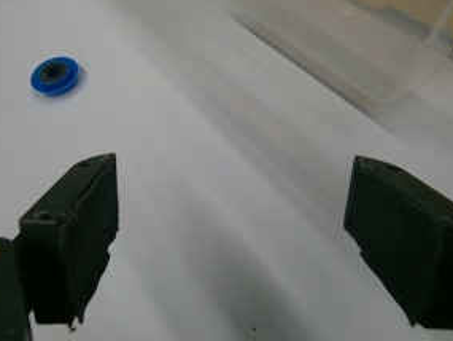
How wide does the hand have to open to take the blue disc seen at (56, 72)?

About 2.9 cm.

